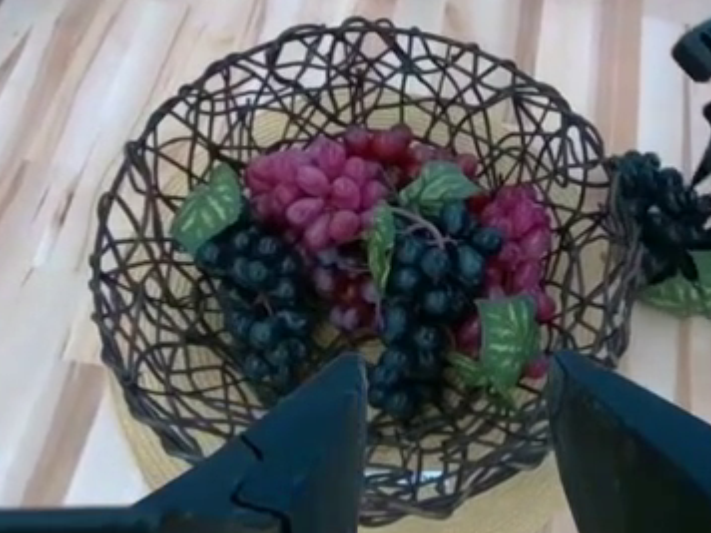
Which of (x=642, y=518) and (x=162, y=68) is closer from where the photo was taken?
(x=642, y=518)

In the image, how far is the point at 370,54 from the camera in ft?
1.469

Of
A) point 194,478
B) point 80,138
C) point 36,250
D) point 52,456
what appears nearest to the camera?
point 194,478

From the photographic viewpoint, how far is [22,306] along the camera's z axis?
0.480 meters

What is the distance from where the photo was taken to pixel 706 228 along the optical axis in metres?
0.431

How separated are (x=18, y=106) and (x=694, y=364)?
56.7cm

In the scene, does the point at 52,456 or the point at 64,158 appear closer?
the point at 52,456

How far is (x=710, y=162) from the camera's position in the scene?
35.4 cm

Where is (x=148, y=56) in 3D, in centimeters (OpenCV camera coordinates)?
(-17.8, -18.2, 57.2)

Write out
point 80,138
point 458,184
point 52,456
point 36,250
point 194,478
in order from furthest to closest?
point 80,138, point 36,250, point 52,456, point 458,184, point 194,478

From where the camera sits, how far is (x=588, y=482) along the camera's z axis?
86 millimetres

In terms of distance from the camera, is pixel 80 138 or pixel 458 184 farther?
pixel 80 138

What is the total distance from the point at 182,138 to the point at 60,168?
15.6 centimetres

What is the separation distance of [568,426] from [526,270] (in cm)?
31.8

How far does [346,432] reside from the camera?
0.267 ft

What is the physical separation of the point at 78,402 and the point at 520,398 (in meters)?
0.294

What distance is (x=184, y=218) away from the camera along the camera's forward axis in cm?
41.7

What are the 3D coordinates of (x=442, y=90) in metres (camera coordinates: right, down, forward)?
(0.063, -0.125, 0.460)

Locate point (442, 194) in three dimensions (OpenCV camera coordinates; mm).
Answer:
(54, -44, 395)

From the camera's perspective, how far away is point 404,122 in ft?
1.576

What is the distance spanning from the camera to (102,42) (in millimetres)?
580

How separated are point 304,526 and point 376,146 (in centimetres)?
38.6
